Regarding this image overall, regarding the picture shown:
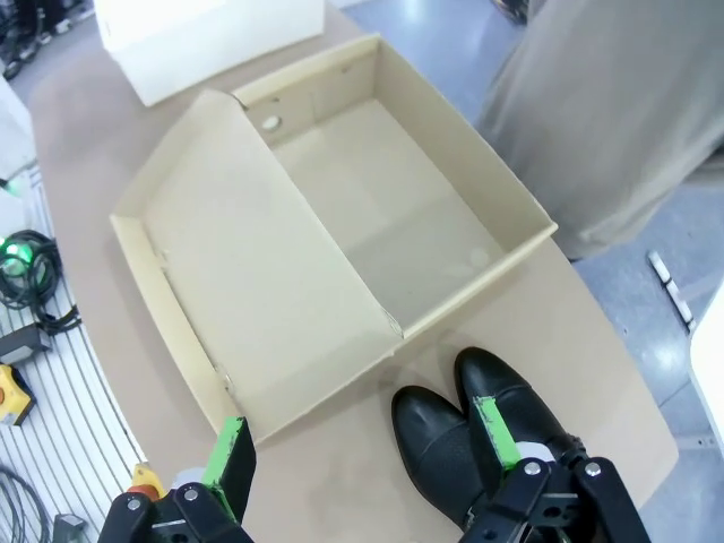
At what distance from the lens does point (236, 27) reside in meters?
0.515

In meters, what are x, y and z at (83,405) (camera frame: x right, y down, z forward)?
(-0.463, 0.204, 0.554)

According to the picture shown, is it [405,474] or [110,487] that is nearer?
[405,474]

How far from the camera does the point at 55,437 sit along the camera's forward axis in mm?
531

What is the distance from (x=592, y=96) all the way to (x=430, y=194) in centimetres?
25.3

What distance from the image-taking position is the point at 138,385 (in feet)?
1.455

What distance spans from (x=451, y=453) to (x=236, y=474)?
332 millimetres

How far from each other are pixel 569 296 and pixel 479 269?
0.449 ft

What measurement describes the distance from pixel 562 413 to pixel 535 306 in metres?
0.145

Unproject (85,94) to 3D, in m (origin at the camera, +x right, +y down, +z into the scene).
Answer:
(-0.500, -0.343, 0.570)

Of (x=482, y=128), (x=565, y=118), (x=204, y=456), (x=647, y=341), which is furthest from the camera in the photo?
(x=647, y=341)

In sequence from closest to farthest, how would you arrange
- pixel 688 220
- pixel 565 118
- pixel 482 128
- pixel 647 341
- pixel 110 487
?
pixel 565 118 → pixel 110 487 → pixel 482 128 → pixel 647 341 → pixel 688 220

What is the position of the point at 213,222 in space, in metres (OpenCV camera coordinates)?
(-0.163, -0.067, 0.431)

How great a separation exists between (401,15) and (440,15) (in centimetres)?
24.2

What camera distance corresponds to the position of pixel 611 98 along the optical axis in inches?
15.13

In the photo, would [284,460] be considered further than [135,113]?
No

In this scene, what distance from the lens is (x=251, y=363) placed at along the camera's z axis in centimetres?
43.4

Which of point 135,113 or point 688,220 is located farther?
point 688,220

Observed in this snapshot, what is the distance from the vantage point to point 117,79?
581mm

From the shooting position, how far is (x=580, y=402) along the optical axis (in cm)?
46.9

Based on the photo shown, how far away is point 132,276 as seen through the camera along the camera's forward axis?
48.4cm

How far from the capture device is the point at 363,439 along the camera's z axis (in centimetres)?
44.3

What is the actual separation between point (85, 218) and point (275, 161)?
0.330 meters
